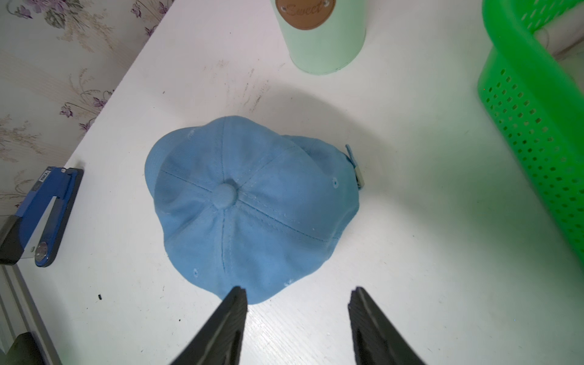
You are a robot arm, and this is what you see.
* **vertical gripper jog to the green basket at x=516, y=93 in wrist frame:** 2.9 inches up.
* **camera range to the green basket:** 6.2 inches.
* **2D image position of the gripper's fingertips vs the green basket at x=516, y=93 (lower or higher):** Lower.
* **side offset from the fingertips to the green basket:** 6.7 inches right.
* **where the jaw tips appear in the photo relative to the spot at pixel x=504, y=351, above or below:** Above.
